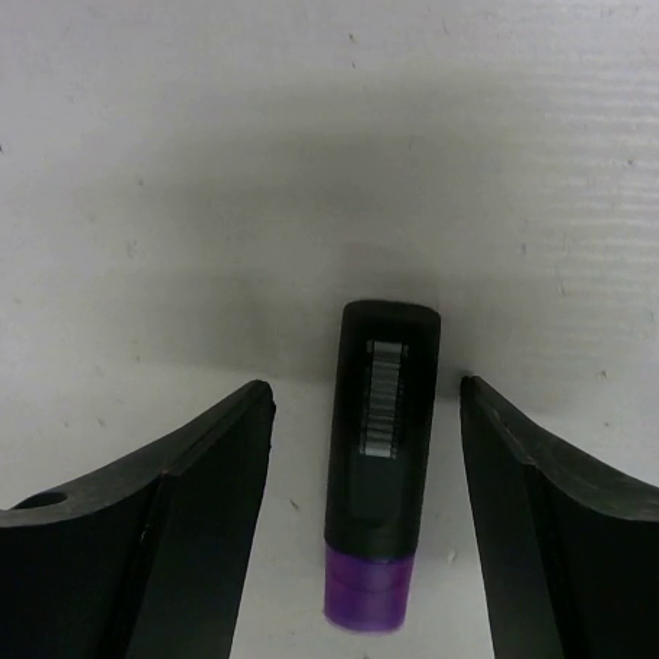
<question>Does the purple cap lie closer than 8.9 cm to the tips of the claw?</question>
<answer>Yep.</answer>
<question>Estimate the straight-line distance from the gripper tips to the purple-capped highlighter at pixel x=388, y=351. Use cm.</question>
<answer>1.7 cm.</answer>
